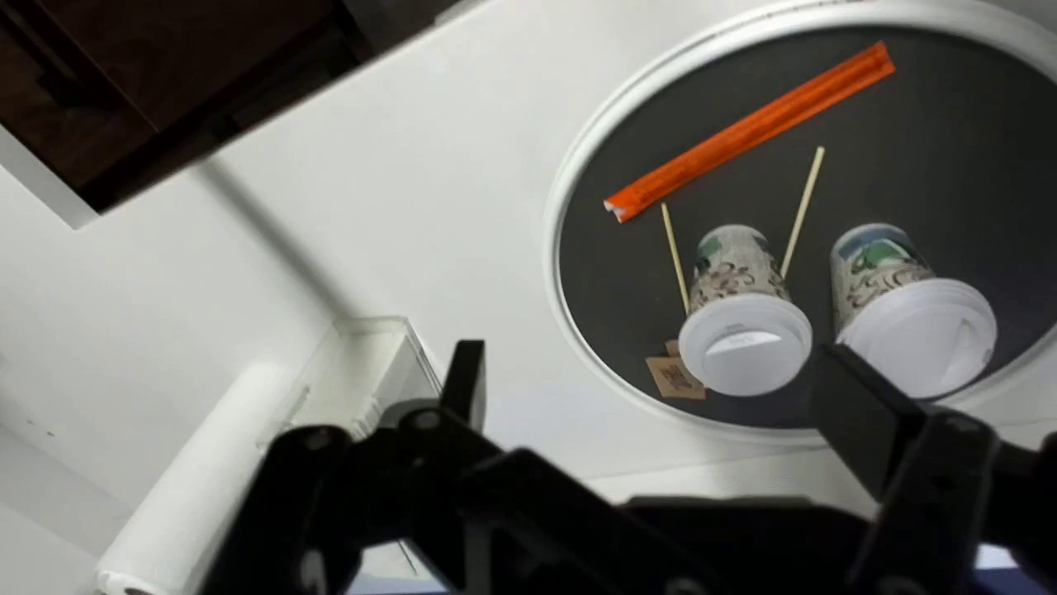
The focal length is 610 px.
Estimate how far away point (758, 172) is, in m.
0.471
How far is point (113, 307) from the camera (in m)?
0.759
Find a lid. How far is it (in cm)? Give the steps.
Location: (746, 333)
Opposite edges: (680, 345), (811, 345)
Span in the image = 811 - 680 = 131 px
Real span ≈ 8.8 cm
Depth = focal length · real span / span in the image = 610 · 8.8 / 131 = 41.0 cm
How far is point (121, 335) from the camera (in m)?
0.799
